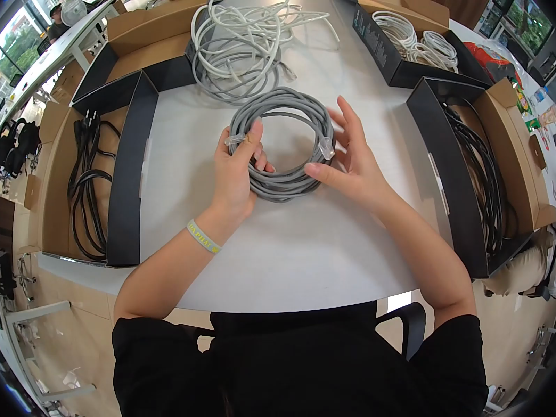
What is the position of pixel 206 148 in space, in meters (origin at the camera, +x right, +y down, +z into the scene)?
(-0.113, -0.092, 0.313)

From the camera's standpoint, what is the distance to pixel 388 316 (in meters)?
0.480

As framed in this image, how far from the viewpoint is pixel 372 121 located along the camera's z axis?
31.8 cm

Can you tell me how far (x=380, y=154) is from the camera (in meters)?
0.307

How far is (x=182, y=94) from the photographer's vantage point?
337 mm

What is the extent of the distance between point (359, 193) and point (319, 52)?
0.326m

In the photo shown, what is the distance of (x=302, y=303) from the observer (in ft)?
0.902

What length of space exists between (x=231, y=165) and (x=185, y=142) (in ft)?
0.488

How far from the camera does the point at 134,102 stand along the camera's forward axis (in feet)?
0.854

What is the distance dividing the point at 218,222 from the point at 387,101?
1.169ft

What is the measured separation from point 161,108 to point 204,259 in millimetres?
297

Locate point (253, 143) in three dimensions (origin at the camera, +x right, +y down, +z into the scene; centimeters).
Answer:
(-2.6, -6.9, 22.1)

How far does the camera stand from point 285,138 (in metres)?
0.312

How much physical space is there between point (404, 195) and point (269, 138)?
0.752ft

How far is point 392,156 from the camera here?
0.304m

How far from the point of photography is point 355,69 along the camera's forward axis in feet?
1.111

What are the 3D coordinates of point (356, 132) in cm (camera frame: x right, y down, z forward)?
(9.2, -8.7, 22.5)

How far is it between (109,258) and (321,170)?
28.1 centimetres
